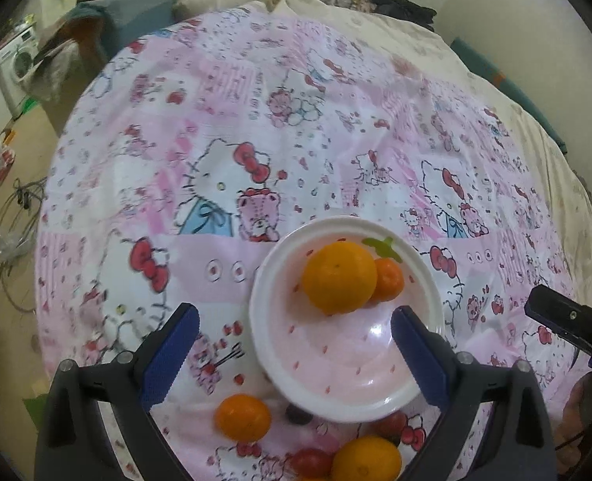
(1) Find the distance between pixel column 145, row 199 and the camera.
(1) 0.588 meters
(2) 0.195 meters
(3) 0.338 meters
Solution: (2)
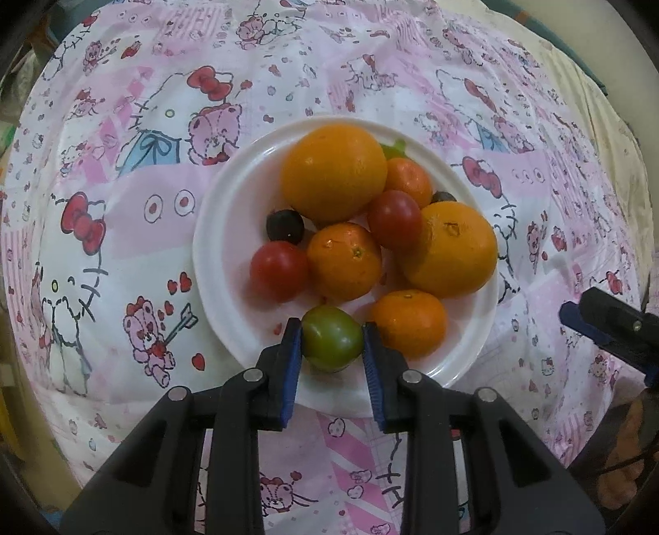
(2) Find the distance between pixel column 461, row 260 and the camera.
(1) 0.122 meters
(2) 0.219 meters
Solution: (1)
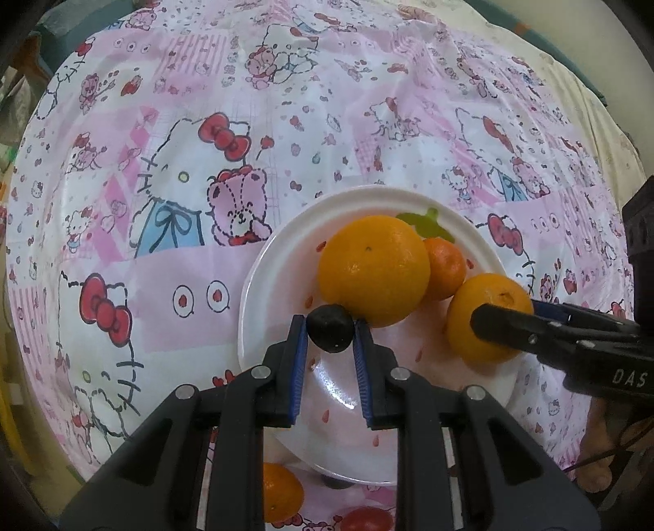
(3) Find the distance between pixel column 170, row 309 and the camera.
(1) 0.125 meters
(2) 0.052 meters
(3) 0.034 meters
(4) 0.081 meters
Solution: (1)
